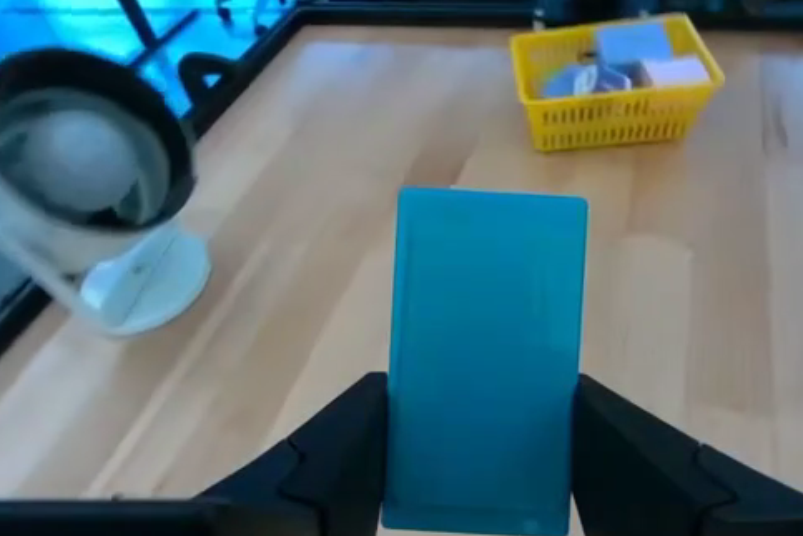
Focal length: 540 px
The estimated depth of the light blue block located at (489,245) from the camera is 4 inches.
